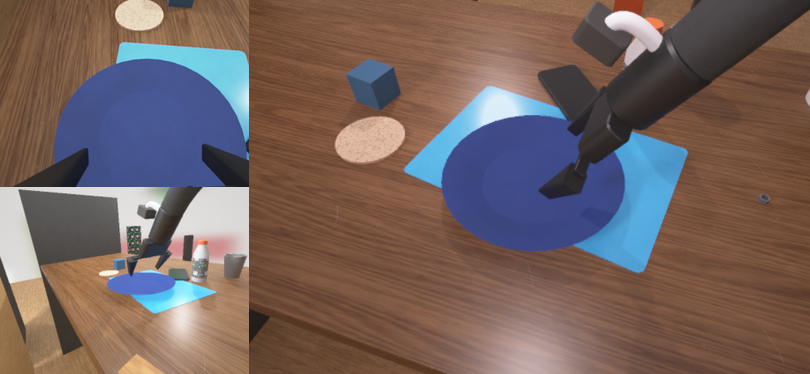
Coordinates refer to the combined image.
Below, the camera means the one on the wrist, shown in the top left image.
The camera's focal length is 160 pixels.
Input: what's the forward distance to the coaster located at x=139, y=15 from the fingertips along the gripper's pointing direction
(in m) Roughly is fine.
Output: The forward offset of the coaster located at x=139, y=15 from the gripper's fingertips along the gripper's pointing direction is 0.21 m.
